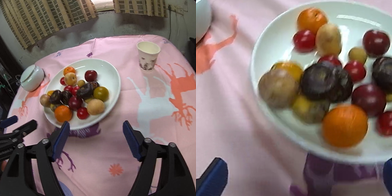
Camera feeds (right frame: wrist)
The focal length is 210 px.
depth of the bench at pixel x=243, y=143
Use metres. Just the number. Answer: 0.22
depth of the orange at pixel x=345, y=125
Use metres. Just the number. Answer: 0.20
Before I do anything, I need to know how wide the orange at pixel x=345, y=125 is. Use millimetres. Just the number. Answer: 47
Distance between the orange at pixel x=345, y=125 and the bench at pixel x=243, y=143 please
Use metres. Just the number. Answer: 0.11
